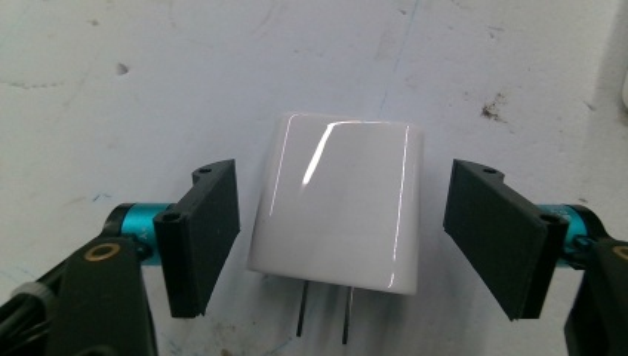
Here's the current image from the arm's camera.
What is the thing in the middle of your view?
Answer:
A white plug-in charger
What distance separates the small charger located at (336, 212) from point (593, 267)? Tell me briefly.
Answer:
My estimate is 0.056 m.
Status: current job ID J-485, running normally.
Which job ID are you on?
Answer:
Job J-485
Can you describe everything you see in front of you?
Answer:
A glossy white plug-in charger with two thin metal prongs lies on a scuffed white surface. My black gripper fingers, with teal parts behind them, are open on either side of it. A sliver of something pale shows at the right edge.
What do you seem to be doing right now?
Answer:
I seem to be about to grasp a white charger.
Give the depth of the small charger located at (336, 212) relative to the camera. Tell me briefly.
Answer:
Roughly 0.091 m from the viewpoint.
